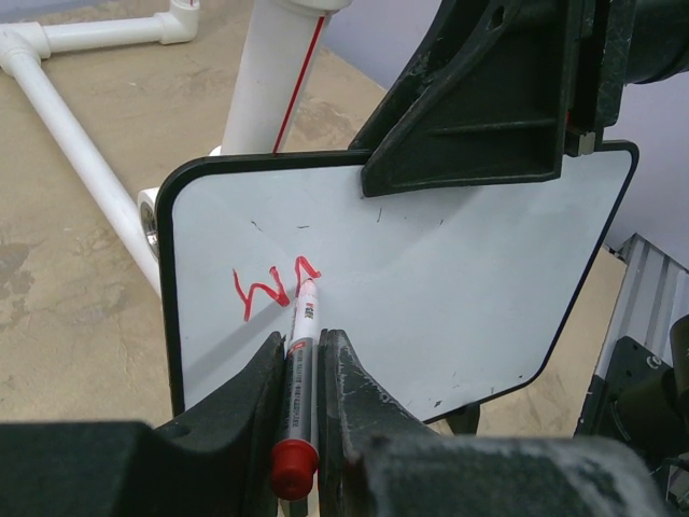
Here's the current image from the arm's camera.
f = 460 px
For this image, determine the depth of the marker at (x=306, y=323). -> around 0.148 m
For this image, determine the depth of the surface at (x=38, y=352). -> around 0.304 m
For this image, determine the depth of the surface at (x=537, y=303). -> around 0.334 m
